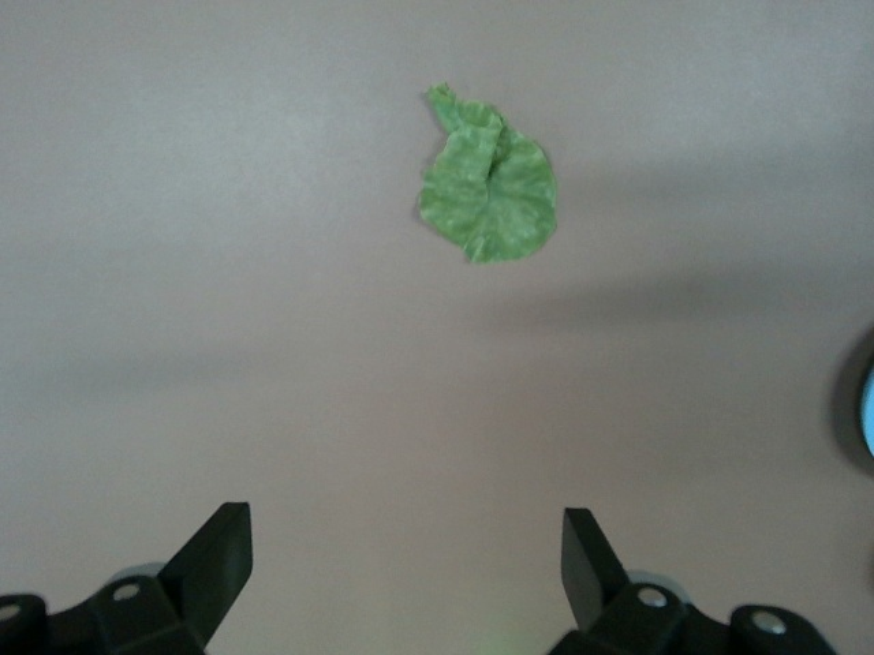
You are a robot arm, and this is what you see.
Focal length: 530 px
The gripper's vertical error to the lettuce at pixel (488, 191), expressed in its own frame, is 15.3 centimeters up.
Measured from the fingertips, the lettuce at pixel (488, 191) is 32.3 centimeters away.
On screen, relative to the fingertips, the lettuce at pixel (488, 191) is higher.
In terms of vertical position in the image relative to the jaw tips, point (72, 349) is further up.
